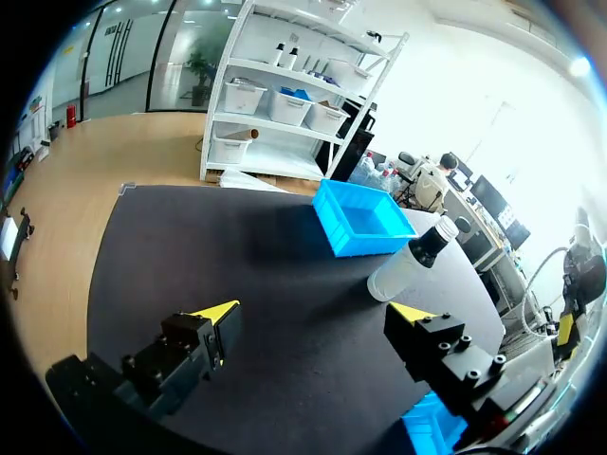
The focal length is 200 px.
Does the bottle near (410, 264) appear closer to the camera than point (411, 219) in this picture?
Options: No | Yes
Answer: Yes
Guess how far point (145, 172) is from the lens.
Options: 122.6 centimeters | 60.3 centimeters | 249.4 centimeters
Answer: 122.6 centimeters
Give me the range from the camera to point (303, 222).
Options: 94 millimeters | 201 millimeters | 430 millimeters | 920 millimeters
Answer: 430 millimeters
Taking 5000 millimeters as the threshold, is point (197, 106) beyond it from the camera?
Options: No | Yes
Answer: No
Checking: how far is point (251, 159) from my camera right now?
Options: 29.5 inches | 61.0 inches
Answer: 61.0 inches
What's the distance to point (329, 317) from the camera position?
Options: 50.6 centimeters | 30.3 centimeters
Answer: 30.3 centimeters
